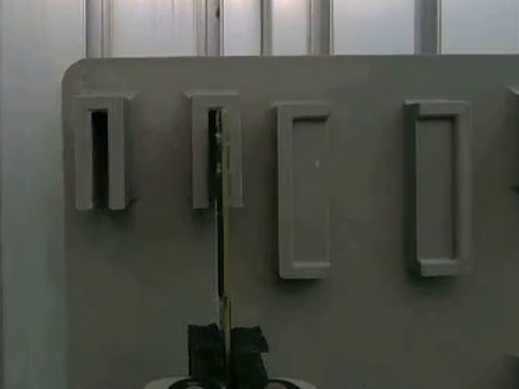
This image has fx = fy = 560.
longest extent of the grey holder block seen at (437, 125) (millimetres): 58
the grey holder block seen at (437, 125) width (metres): 0.021
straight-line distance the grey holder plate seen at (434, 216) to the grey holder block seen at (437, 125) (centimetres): 3.1
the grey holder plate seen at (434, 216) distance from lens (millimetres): 186
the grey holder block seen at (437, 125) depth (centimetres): 18.6
